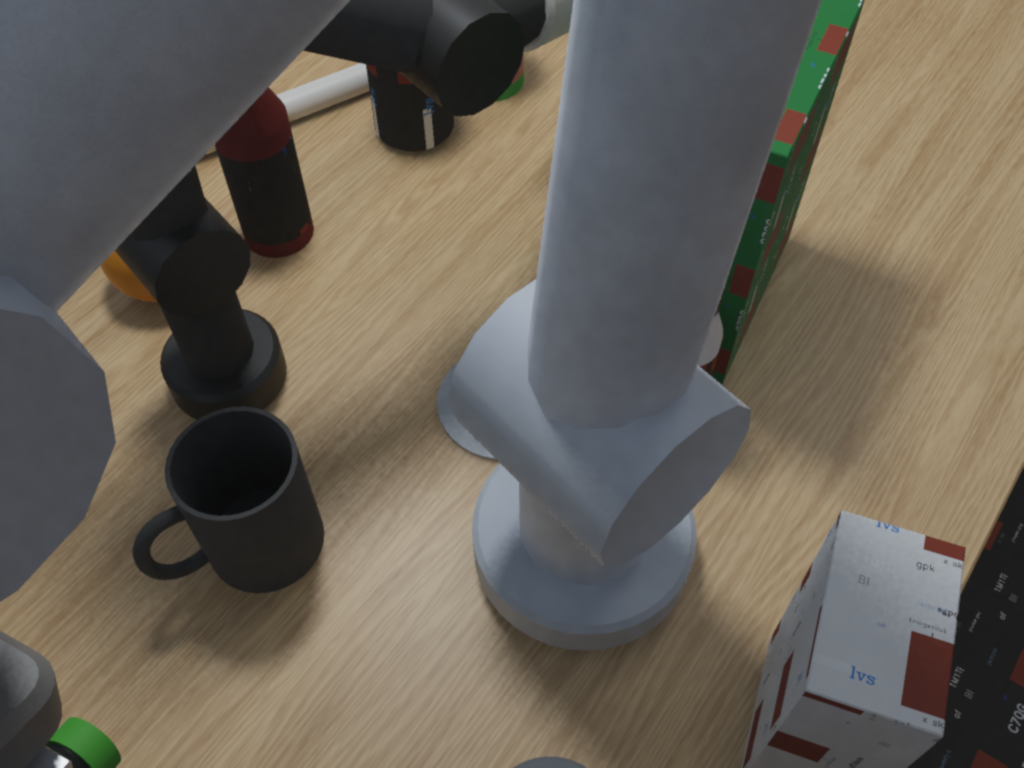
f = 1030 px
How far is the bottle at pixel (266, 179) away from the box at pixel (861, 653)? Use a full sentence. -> Taking depth into account, the bottle at pixel (266, 179) and the box at pixel (861, 653) are 0.525 m apart.
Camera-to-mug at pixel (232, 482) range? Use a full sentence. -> The camera's distance to the mug at pixel (232, 482) comes out to 0.681 m.
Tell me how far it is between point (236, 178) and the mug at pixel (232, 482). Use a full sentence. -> The estimated distance from the mug at pixel (232, 482) to point (236, 178) is 0.231 m.
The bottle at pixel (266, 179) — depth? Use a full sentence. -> From the lens, the bottle at pixel (266, 179) is about 0.758 m away.
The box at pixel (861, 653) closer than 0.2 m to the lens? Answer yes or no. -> no
